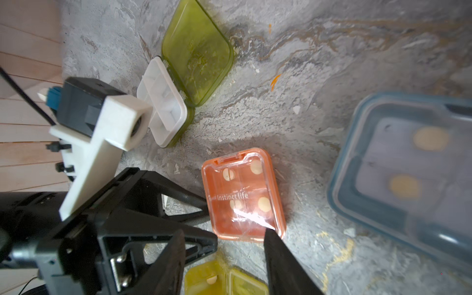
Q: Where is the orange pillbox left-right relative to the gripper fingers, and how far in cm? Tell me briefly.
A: 1.2 centimeters right, approximately.
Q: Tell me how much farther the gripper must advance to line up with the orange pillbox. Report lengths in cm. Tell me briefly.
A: Around 4.9 centimeters forward.
